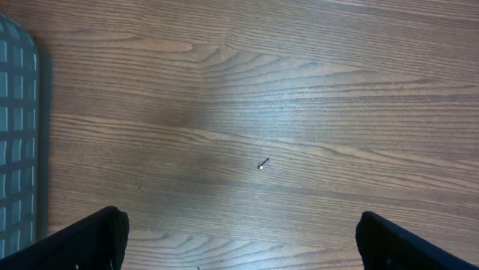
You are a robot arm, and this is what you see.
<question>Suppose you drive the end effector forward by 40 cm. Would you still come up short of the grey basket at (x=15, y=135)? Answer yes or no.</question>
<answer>No</answer>
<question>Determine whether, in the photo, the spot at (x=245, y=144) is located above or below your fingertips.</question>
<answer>Above</answer>
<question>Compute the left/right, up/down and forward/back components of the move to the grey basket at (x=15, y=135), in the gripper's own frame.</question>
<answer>Left by 25.4 cm; down by 4.7 cm; forward by 17.3 cm</answer>
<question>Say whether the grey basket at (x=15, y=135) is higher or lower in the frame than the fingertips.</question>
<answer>Higher</answer>
